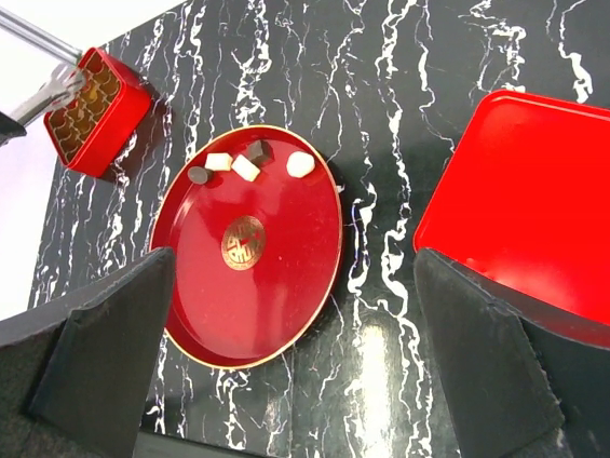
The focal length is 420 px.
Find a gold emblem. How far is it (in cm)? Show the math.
Position in the image: (244, 236)
Endpoints: (243, 216), (243, 269)
Apparent span = 269 - 216 = 53 px
Physical span: about 6.9 cm
Depth = focal length * physical span / apparent span = 420 * 6.9 / 53 = 54.7 cm
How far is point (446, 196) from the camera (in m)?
0.418
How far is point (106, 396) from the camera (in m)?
0.097
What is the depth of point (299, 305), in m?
0.474
